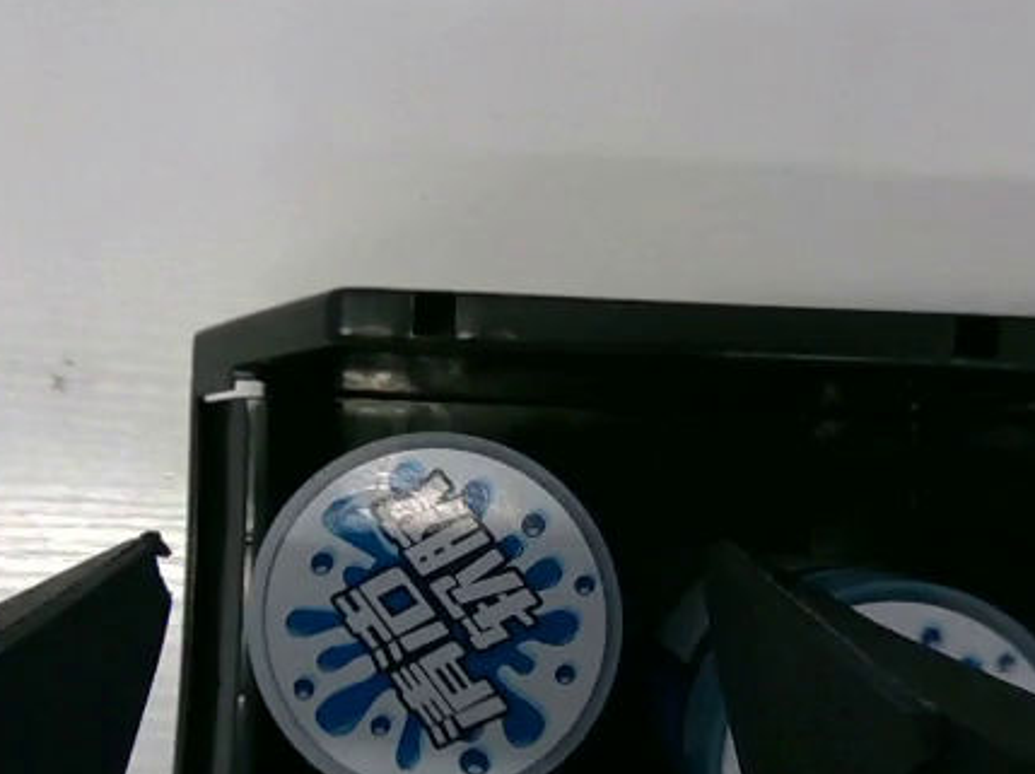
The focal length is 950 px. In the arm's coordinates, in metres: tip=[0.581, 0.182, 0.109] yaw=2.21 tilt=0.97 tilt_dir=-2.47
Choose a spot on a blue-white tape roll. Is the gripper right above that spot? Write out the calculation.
Blue-white tape roll: pixel (430, 623)
Going straight down, the gripper lands at: (438, 563)
Gap right in the picture ≈ -0.002 m
Gap up in the picture ≈ -0.010 m
Picture right, in the arm's axes = (cos(yaw), sin(yaw)) = (cos(2.21), sin(2.21)) = (-0.597, 0.803)
Picture up, in the arm's axes = (-sin(yaw), cos(yaw)) = (-0.803, -0.597)
Move = gap right * picture right + gap up * picture up = -0.002 * (-0.597, 0.803) + (-0.010) * (-0.803, -0.597) = (0.009, 0.004) m
Goal = tip + move = (0.581, 0.182) + (0.009, 0.004) = (0.590, 0.186) m
Distance to move = sqrt(0.009^2 + 0.004^2) = 0.010 m
Lined up (within 0.02 m)? 0.010 < 0.02, so yes
